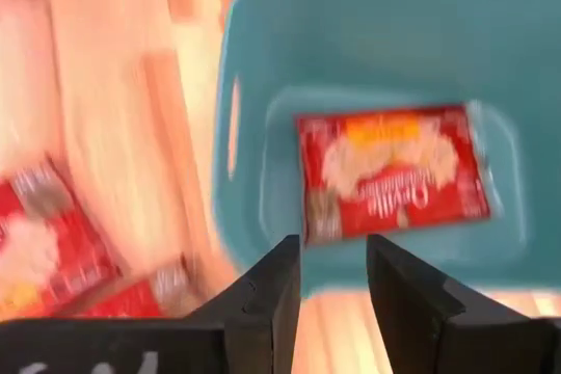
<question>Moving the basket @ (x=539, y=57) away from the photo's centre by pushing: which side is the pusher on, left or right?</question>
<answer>Left</answer>
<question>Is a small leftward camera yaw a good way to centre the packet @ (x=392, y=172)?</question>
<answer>No</answer>
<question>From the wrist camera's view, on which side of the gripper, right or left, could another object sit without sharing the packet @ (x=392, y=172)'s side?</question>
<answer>Left</answer>
